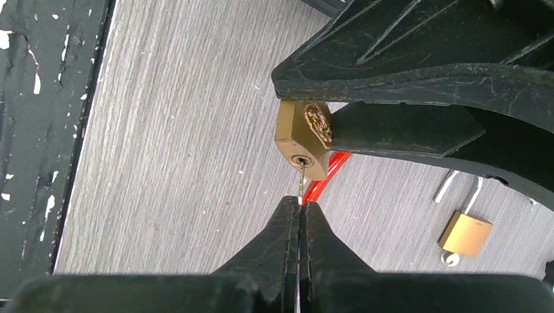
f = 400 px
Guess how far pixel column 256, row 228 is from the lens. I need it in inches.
15.3 inches
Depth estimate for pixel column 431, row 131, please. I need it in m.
0.157 meters
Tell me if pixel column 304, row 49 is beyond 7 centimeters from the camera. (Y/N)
Y
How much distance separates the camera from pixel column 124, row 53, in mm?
298 millimeters
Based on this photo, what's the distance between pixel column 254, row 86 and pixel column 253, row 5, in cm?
6.4 centimeters
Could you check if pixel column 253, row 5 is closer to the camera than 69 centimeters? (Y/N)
Y
